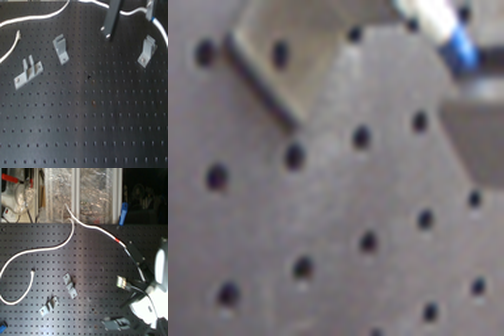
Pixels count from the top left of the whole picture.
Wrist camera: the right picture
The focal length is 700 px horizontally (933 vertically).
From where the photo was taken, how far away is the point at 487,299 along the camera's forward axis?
0.828 feet

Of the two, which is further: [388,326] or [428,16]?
[388,326]

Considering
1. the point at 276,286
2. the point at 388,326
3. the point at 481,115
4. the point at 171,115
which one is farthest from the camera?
the point at 388,326

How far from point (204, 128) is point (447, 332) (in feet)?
0.356

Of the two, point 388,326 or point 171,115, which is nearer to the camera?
point 171,115

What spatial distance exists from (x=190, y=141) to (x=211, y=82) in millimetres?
13

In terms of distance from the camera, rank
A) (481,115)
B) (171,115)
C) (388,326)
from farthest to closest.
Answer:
1. (388,326)
2. (171,115)
3. (481,115)

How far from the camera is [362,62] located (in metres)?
0.209

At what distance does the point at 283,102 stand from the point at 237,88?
1.3 centimetres

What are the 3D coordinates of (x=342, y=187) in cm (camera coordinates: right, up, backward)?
(0.2, -0.4, -20.7)

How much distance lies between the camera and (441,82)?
0.230 metres

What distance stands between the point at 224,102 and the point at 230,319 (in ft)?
0.146

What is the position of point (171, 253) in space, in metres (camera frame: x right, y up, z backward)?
(-0.042, -0.017, -0.174)

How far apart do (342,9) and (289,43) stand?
0.018 meters

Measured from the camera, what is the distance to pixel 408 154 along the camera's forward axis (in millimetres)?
223

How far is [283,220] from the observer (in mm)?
195

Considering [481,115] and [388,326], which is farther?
[388,326]

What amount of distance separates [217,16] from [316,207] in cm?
5.2

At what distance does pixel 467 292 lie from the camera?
24.5 centimetres

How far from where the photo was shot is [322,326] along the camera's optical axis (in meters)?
0.206

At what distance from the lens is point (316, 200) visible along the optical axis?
7.93 inches

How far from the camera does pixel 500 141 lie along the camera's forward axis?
127 mm

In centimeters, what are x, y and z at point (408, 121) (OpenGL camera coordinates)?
(2.3, 1.1, -22.2)
